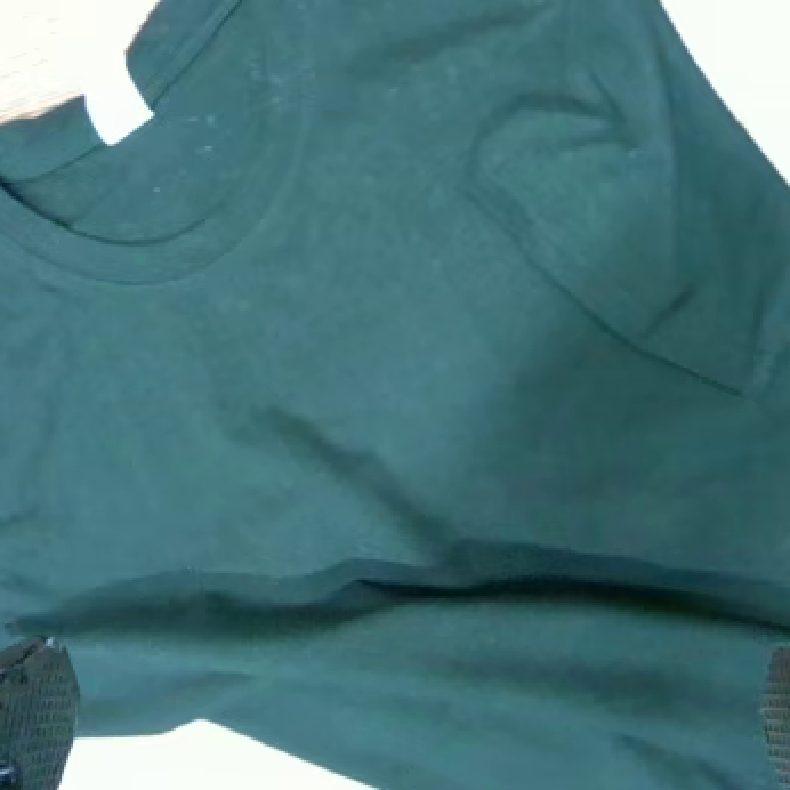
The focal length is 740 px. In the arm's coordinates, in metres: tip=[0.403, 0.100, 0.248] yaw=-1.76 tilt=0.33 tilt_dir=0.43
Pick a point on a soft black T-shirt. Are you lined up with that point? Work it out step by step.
Soft black T-shirt: at (366, 414)
Spot straight below the gripper: (529, 395)
Error right in the picture ≈ -0.078 m
Error up in the picture ≈ -0.012 m
Picture right, in the arm's axes = (cos(yaw), sin(yaw)) = (cos(-1.76), sin(-1.76)) = (-0.188, -0.982)
Picture up, in the arm's axes = (-sin(yaw), cos(yaw)) = (0.982, -0.188)
Move = error right × picture right + error up × picture up = -0.078 × (-0.188, -0.982) + (-0.012) × (0.982, -0.188) = (0.003, 0.079) m
Target = tip + move = (0.403, 0.100) + (0.003, 0.079) = (0.406, 0.179) m
Distance to move = √(0.003² + 0.079²) = 0.079 m
Lined up (within 0.02 m)? 0.079 ≥ 0.02, so no
